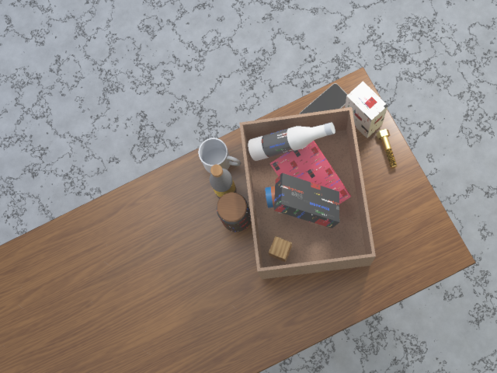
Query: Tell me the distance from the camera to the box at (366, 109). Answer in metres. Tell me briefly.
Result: The depth of the box at (366, 109) is 1.99 m.
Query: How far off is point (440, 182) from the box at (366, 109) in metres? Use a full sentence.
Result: Point (440, 182) lies at a distance from the box at (366, 109) of about 0.90 m.
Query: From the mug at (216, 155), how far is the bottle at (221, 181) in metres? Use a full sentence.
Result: The segment joining the mug at (216, 155) and the bottle at (221, 181) has a length of 0.21 m.
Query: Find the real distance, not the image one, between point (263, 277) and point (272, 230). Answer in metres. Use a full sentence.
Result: Measured point to point, point (263, 277) and point (272, 230) are 0.14 m apart.
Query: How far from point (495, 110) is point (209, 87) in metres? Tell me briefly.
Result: The distance from point (209, 87) to point (495, 110) is 1.09 m.
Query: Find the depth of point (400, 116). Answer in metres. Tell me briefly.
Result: The camera depth at point (400, 116) is 2.84 m.
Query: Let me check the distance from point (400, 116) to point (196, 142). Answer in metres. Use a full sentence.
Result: A string stretched from point (400, 116) to point (196, 142) would measure 0.78 m.
